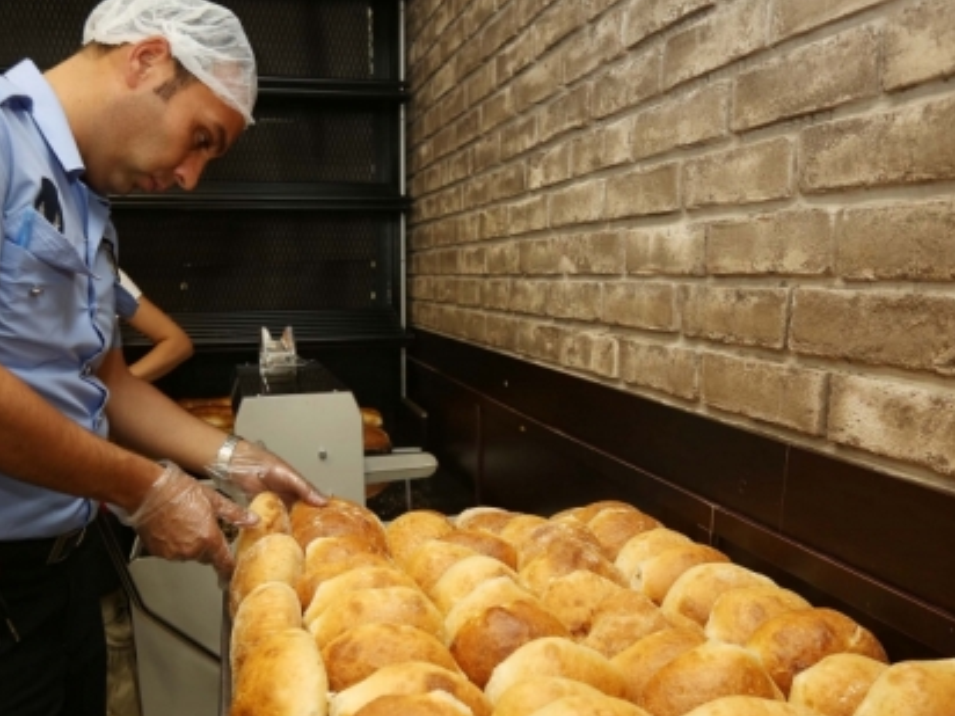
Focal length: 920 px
Query: The golden brown bread roll at pixel (x=409, y=687) or the transparent plastic glove at pixel (x=188, y=520): which one is farther away from the camera?
a: the golden brown bread roll
b: the transparent plastic glove
Result: b
Query: Report the depth value at the beige brick at pixel (x=953, y=239).
a: 0.740 metres
b: 0.513 metres
Result: a
